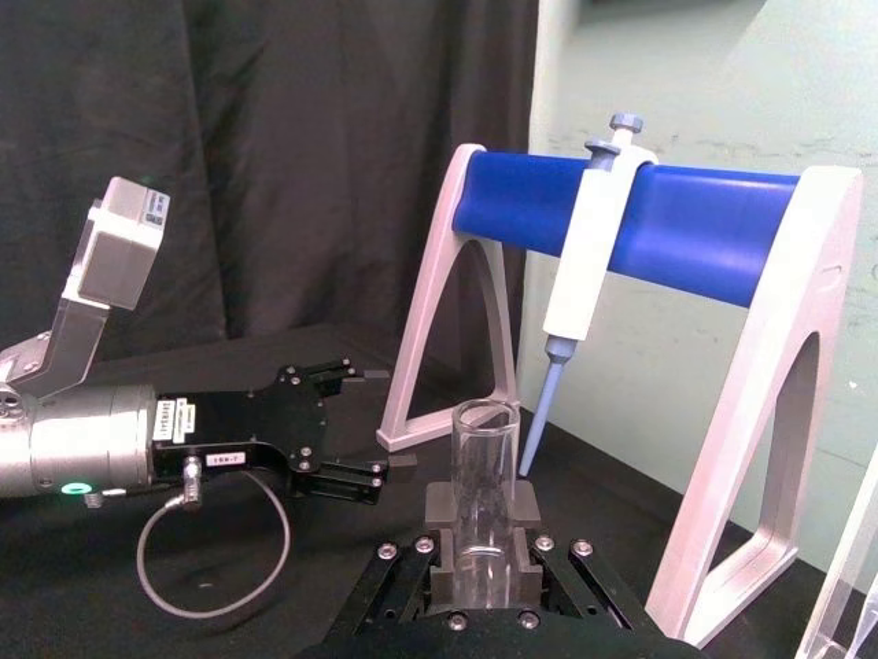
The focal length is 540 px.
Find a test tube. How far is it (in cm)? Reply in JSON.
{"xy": [471, 467], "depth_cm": 14.1}
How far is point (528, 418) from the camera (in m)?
0.590
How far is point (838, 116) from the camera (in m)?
0.563
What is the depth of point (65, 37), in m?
0.525
